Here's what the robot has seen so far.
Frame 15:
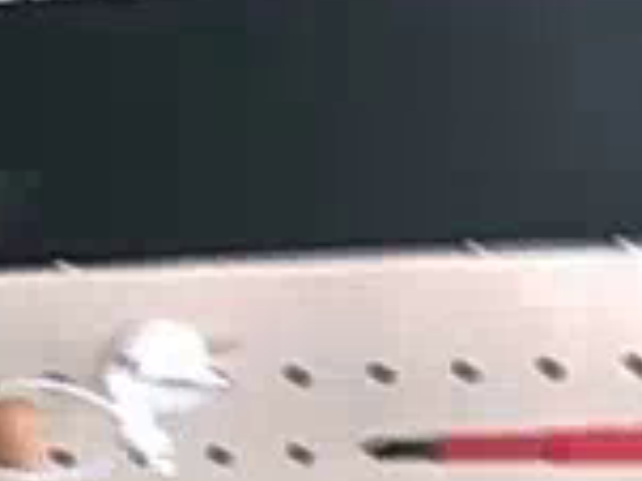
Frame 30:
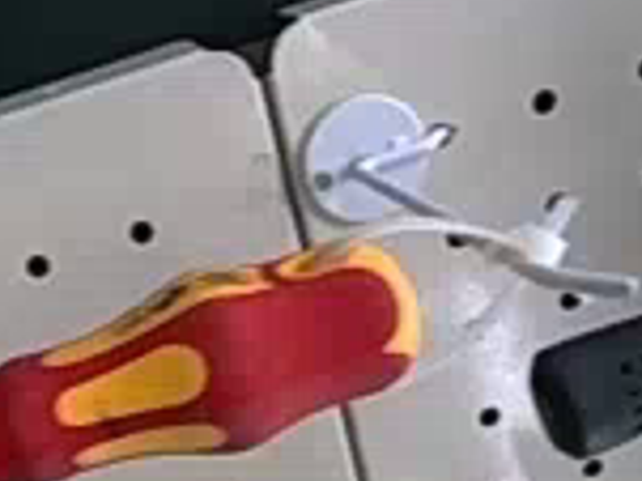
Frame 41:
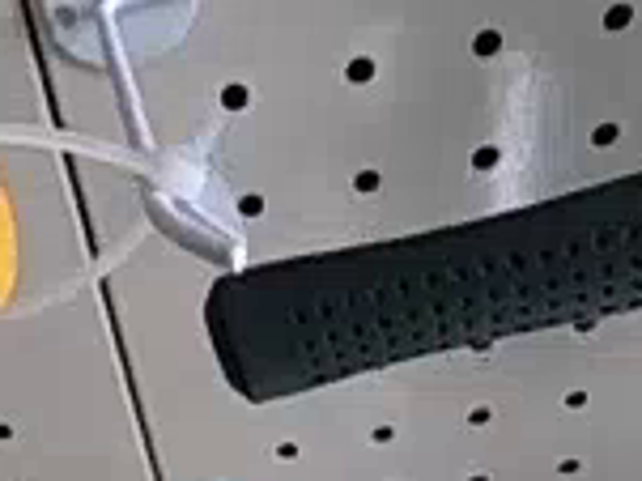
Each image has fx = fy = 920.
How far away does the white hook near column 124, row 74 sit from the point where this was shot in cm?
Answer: 16.5 cm
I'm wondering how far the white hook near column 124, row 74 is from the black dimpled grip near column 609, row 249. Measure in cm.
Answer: 8.6 cm
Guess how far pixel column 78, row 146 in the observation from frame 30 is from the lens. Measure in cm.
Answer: 23.5 cm
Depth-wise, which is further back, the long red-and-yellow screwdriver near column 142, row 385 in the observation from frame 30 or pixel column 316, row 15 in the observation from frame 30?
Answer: pixel column 316, row 15 in the observation from frame 30
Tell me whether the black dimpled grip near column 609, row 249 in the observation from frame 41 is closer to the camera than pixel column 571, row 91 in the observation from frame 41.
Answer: yep
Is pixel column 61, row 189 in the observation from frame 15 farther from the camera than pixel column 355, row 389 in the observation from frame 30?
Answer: yep
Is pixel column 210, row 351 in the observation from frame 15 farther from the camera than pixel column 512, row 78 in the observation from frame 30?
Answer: yep
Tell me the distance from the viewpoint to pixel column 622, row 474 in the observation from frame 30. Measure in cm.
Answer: 30.8 cm
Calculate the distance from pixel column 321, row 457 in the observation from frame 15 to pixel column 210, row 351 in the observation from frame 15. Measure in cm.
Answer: 5.6 cm
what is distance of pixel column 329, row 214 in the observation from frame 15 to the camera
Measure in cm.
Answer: 35.9 cm
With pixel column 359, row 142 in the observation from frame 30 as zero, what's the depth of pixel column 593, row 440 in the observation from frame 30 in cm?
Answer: -5.2 cm
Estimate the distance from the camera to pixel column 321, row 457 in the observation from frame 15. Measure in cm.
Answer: 33.7 cm
